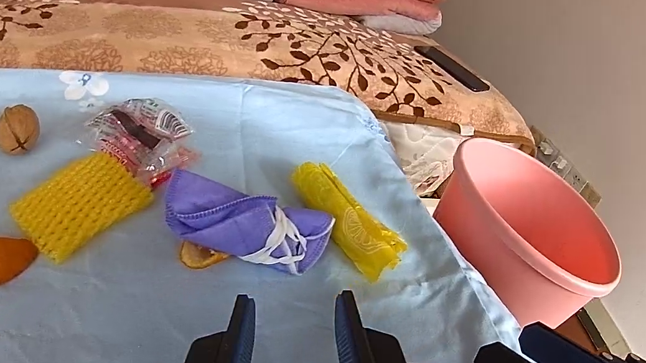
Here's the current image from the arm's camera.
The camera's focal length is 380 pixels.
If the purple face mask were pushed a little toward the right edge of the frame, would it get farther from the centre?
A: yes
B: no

B

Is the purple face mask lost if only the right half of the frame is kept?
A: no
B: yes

B

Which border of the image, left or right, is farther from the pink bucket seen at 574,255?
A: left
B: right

A

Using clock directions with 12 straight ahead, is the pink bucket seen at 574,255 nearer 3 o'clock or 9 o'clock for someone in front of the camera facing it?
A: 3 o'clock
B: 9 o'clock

B

